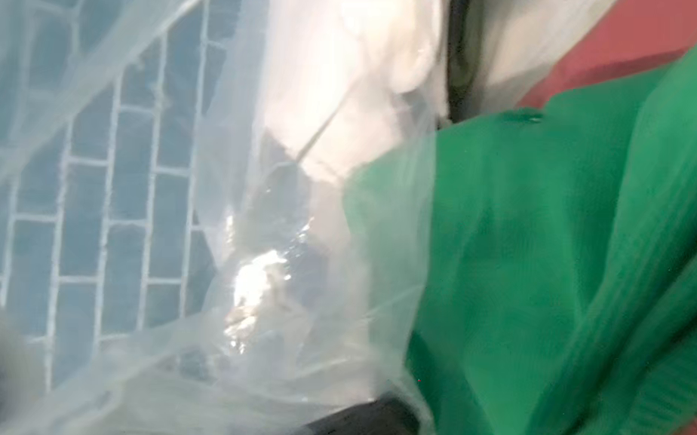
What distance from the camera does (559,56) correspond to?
7.75 inches

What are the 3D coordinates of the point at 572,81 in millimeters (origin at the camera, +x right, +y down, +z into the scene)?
(80, -46, 169)

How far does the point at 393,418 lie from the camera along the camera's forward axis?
0.157 meters

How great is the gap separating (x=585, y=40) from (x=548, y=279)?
0.281 ft

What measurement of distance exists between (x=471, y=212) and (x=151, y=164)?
1.931 feet

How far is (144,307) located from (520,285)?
2.016 ft

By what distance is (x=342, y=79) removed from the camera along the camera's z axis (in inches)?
10.01

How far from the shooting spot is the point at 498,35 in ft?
0.791

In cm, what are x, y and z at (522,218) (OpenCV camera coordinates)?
(5.4, 0.0, 15.0)

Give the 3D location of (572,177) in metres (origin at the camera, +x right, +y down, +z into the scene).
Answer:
(0.063, -0.011, 0.134)

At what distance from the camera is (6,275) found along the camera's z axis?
2.207 feet

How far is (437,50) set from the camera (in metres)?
0.217

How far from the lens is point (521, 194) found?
152 mm

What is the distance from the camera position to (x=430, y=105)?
22.5cm

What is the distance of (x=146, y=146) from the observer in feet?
2.276
